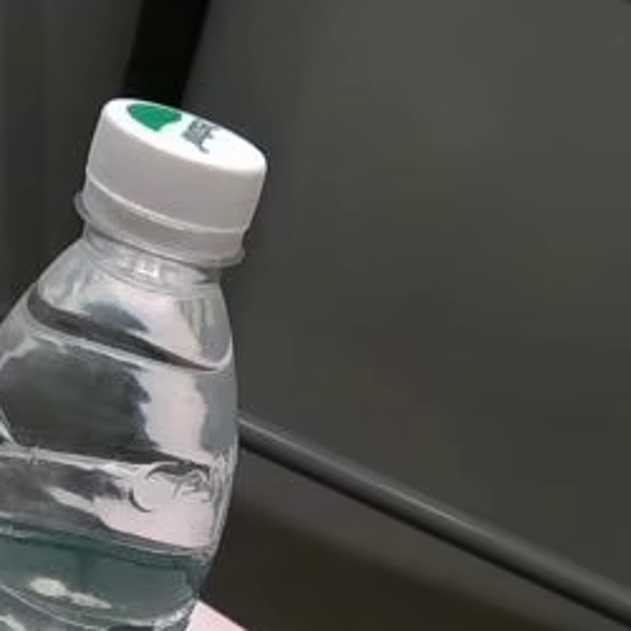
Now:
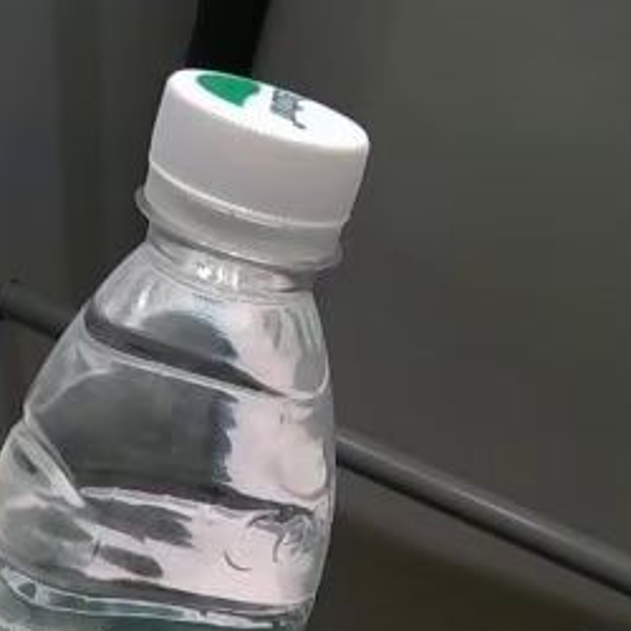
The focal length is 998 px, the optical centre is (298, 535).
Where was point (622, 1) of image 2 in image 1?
[518, 37]
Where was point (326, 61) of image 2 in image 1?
[253, 80]
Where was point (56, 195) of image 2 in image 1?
out of view
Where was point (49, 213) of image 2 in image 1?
out of view
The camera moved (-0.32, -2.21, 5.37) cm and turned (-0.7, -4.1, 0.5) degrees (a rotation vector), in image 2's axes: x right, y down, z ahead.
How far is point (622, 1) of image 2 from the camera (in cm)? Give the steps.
Match in image 1: (518, 37)
Lens distortion: too large to triangulate
Depth by eye ≈ 60.2 cm
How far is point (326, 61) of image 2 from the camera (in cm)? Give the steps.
Match in image 1: (253, 80)
Lens distortion: small
Corrected for the turn = (253, 80) rotated by (0.7, 4.1, -0.5) degrees = (320, 66)
Parallax in x = 320 - 326 = -6 px, too small to triangulate
Depth by eye ≈ 69.3 cm
